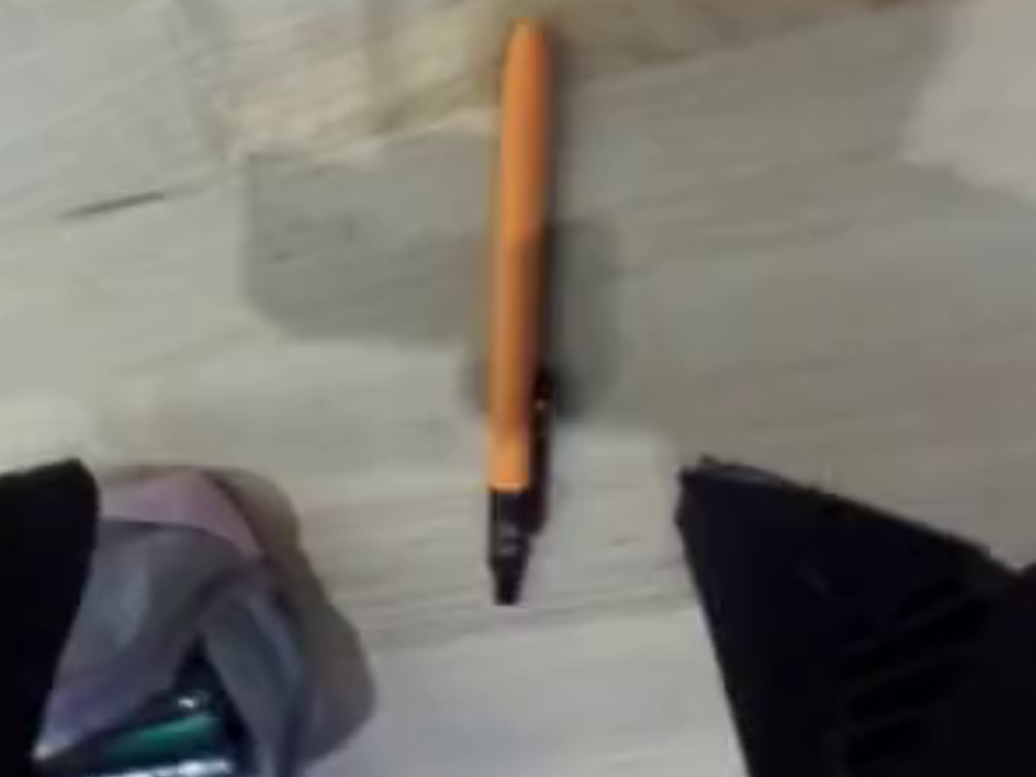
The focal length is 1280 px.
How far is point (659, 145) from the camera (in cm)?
29.3
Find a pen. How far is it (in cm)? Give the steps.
Pixel: (519, 208)
Edge pixels: (515, 600), (522, 23)
Size in the image = √((522 − 515)² + (600 − 23)²) = 577 px
Physical size ≈ 14.4 cm
Distance = focal length × physical size / size in the image = 1280 × 14.4 / 577 = 31.9 cm
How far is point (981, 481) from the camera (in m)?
0.30
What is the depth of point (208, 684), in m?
0.32
